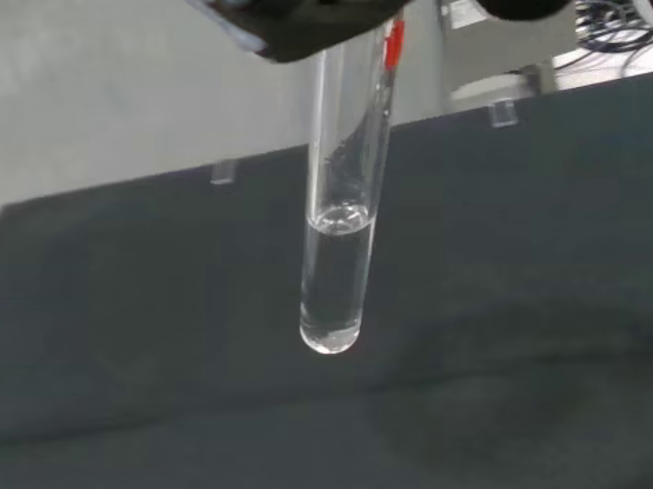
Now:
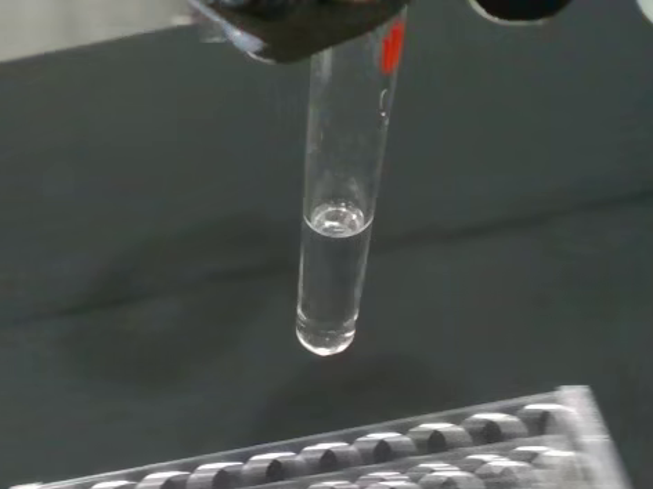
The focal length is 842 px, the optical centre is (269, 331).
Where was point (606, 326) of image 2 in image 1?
out of view
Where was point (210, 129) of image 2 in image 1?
[518, 211]
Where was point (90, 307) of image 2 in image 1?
[406, 385]
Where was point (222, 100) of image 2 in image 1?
[528, 183]
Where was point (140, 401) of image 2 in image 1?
[468, 486]
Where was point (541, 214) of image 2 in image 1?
out of view
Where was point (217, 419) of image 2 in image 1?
out of view
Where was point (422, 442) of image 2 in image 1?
out of view
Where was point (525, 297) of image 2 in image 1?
out of view
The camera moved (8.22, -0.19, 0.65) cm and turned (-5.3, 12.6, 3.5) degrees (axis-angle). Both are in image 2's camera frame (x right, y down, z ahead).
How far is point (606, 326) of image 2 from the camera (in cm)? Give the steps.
Same point in image 1: out of view, so can't triangulate
Depth ≈ 48.3 cm
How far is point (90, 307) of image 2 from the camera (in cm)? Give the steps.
Same point in image 1: (406, 385)
Lens distortion: small
Corrected for the turn = (406, 385) rotated by (5.3, -12.6, -3.5) degrees = (220, 304)
Disparity in x = 220 − 90 = 130 px
Pixels from centre = 220 − 269 = -49 px
Depth = (focal length × move right − pixels from centre × move ahead) / disparity = (842 × 8.22 − (-49) × 0.65) / 130 = (6921.24 − (-31.85)) / 130 = 6953.09 / 130 = 53.5 cm
